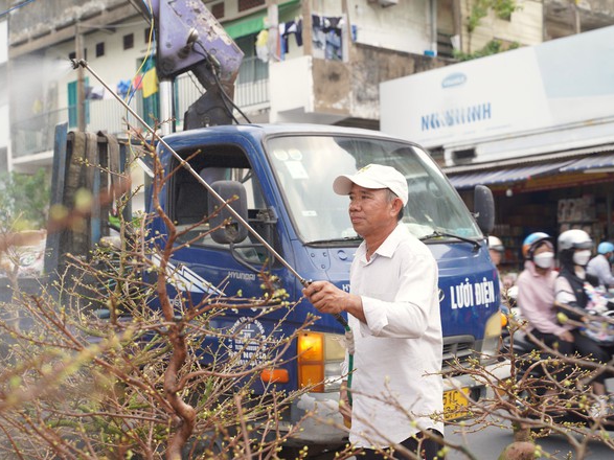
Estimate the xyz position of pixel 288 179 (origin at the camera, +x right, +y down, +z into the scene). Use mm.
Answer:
(-114, -308, 4784)

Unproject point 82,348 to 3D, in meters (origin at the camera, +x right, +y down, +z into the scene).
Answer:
(-0.60, 0.32, 2.10)

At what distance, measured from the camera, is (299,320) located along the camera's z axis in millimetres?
4273

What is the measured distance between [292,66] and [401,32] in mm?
3316

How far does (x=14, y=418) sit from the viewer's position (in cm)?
263

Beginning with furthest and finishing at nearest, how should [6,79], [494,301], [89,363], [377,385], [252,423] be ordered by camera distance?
1. [6,79]
2. [494,301]
3. [252,423]
4. [377,385]
5. [89,363]

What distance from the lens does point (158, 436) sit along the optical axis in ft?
8.97

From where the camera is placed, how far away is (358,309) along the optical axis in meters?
2.74

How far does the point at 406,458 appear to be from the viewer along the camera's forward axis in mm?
2952

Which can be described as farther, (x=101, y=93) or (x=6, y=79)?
(x=6, y=79)

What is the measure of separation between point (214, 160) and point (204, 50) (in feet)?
4.54

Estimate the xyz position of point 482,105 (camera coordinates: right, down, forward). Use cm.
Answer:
(325, -231, 1464)

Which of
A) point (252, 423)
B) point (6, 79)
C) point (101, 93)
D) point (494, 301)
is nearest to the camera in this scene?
point (252, 423)

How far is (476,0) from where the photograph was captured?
19500mm

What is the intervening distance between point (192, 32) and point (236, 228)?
2.32 metres

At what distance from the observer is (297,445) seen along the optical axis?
4.38 meters

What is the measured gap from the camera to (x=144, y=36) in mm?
20361

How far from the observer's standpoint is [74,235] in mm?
5734

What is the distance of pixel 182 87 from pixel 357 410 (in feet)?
55.9

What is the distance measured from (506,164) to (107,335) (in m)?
12.3

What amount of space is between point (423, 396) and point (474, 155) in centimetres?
1256

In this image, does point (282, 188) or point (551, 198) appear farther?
point (551, 198)

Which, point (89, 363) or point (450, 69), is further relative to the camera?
point (450, 69)
